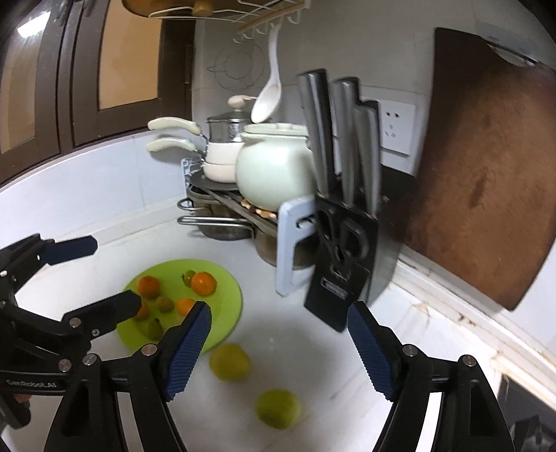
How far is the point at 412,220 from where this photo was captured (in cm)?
33.3

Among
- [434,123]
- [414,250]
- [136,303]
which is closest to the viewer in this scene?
[136,303]

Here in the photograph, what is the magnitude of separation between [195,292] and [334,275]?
23.4cm

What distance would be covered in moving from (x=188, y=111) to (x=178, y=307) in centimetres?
54.1

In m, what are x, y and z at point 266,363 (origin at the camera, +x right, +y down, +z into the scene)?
(-0.015, 0.182, 0.261)

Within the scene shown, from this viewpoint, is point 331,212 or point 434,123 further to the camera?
point 434,123

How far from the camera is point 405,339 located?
28.8 centimetres

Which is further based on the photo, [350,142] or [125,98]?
[125,98]

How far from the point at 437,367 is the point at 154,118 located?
70.5cm

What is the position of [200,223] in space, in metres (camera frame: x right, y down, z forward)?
(-0.158, -0.006, 0.445)

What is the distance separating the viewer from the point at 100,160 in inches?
16.14

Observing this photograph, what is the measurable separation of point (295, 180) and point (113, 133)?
0.52 meters

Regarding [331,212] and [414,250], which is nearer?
[331,212]

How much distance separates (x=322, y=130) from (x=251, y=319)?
0.28 meters

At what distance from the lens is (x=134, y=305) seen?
11.1cm

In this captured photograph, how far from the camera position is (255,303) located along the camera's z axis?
0.36 meters

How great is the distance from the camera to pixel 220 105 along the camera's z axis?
1.729 feet

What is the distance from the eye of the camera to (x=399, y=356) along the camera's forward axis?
0.212 feet

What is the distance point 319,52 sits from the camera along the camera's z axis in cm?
38.0

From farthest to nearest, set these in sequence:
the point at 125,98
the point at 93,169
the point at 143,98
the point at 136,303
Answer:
the point at 143,98, the point at 125,98, the point at 93,169, the point at 136,303

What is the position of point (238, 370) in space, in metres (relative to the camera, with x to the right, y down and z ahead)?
(-0.046, 0.164, 0.218)

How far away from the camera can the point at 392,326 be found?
1.028 feet

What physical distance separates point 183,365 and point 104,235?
0.58 m
